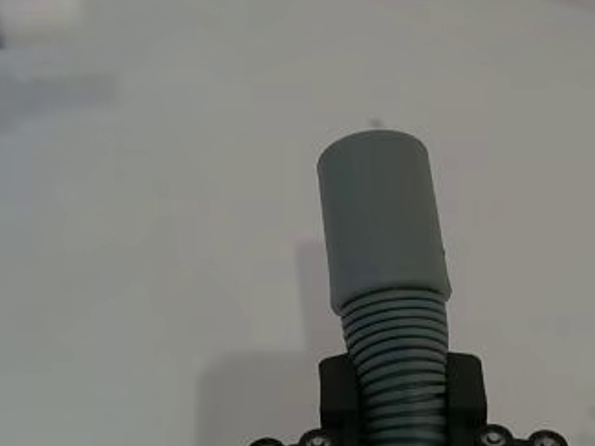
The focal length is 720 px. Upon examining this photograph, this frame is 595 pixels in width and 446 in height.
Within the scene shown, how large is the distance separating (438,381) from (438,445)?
1.4cm

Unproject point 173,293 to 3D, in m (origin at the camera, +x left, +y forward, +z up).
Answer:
(0.047, 0.281, -0.027)

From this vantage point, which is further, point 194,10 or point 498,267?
point 194,10

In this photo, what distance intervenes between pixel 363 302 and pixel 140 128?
0.673 ft

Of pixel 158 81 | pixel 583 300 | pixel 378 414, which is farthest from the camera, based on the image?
pixel 158 81

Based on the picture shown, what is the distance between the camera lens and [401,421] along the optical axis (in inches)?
5.98

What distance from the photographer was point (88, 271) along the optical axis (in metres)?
0.290

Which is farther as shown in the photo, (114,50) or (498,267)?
(114,50)

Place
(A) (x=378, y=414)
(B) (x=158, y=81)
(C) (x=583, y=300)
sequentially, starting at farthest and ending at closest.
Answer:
1. (B) (x=158, y=81)
2. (C) (x=583, y=300)
3. (A) (x=378, y=414)

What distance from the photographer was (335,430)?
153 millimetres

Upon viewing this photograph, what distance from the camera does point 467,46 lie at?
1.249ft

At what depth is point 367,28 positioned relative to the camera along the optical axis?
39.5 centimetres

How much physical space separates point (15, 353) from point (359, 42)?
0.752 ft

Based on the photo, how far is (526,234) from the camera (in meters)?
0.286

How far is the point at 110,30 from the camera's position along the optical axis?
0.391 metres

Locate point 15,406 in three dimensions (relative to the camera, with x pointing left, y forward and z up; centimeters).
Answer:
(9.5, 25.0, -6.3)

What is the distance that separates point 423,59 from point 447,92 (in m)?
0.029

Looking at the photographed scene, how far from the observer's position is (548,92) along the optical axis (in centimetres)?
35.4

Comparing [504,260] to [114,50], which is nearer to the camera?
[504,260]

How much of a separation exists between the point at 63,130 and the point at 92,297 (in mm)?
94

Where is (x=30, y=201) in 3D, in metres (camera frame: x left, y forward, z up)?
(0.110, 0.313, 0.008)

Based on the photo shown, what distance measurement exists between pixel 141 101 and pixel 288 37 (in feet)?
0.285

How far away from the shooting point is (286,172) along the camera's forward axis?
0.324 meters
